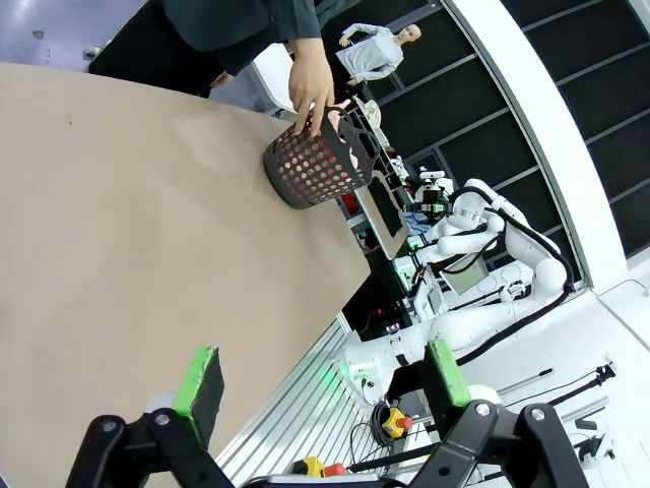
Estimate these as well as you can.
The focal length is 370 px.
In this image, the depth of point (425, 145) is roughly 469.5 centimetres.
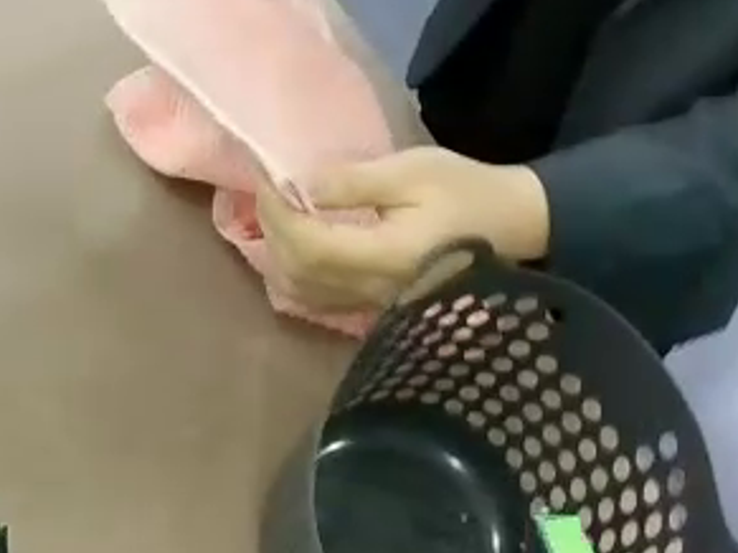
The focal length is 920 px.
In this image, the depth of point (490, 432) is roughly 64.8 centimetres.
